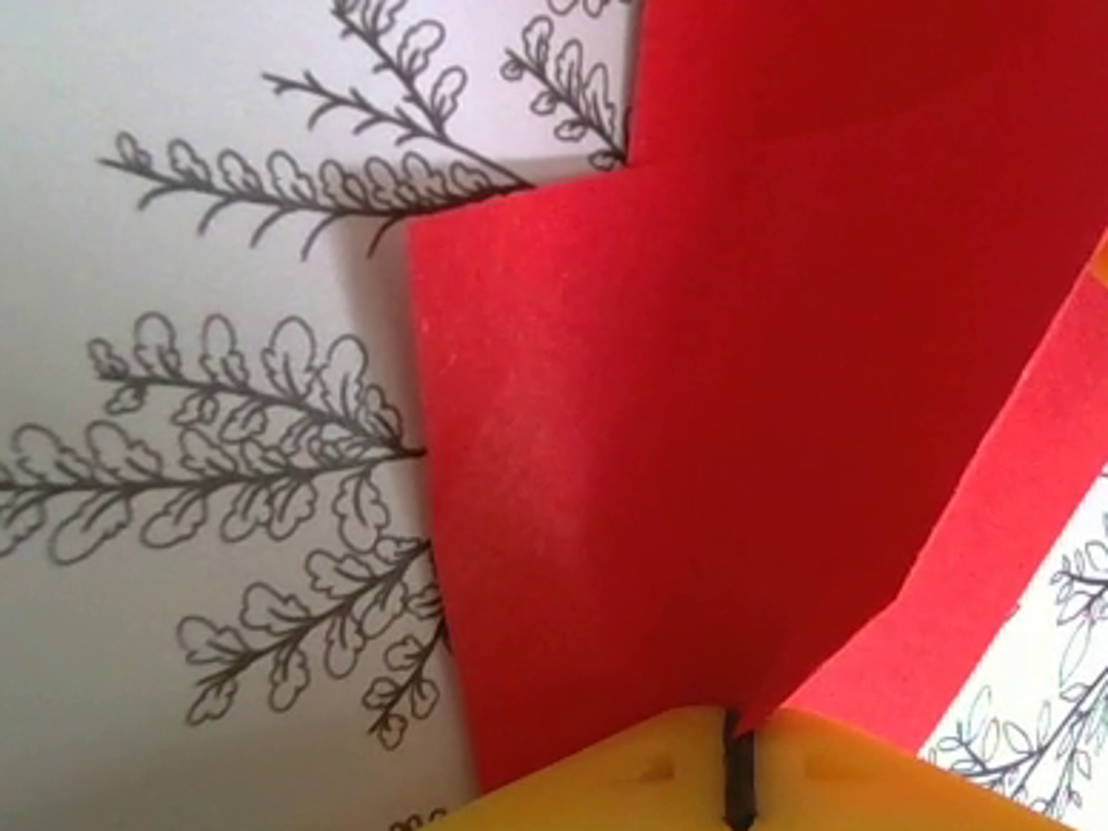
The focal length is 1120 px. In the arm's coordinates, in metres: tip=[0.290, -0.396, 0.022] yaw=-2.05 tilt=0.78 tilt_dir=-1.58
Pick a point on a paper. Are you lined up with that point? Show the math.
Paper: at (795, 384)
Spot straight below the gripper: (698, 741)
Gap right in the picture ~ 0.001 m
Gap up in the picture ~ 0.033 m
Picture right, in the arm's axes = (cos(yaw), sin(yaw)) = (cos(-2.05), sin(-2.05)) = (-0.461, -0.887)
Picture up, in the arm's axes = (-sin(yaw), cos(yaw)) = (0.887, -0.461)
Move = gap right * picture right + gap up * picture up = 0.001 * (-0.461, -0.887) + 0.033 * (0.887, -0.461) = (0.029, -0.016) m
Goal = tip + move = (0.290, -0.396) + (0.029, -0.016) = (0.319, -0.412) m
Distance to move = sqrt(0.029**2 + (-0.016)**2) = 0.033 m
Lined up (within 0.02 m)? 0.033 >= 0.02, so no
